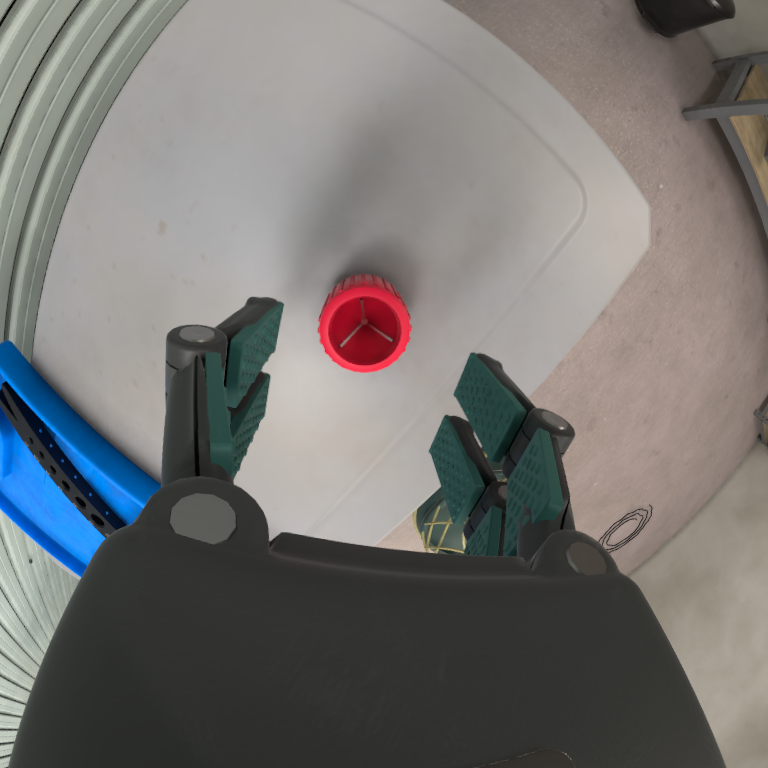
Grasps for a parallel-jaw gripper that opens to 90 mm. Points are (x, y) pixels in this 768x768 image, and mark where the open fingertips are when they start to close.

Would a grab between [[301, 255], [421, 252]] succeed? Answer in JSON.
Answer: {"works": false, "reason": "slips"}

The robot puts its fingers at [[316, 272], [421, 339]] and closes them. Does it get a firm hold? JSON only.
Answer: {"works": true}

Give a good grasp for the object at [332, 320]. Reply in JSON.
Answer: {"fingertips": [[307, 320], [422, 312]]}

